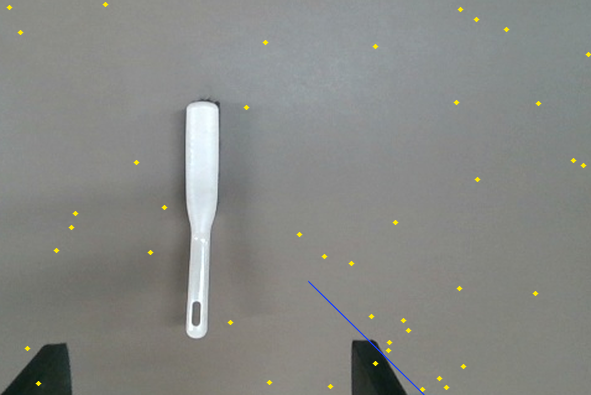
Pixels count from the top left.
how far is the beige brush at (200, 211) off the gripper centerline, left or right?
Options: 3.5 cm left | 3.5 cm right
3.5 cm left
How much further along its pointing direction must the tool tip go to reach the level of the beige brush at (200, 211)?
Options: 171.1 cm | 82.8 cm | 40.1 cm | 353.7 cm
40.1 cm
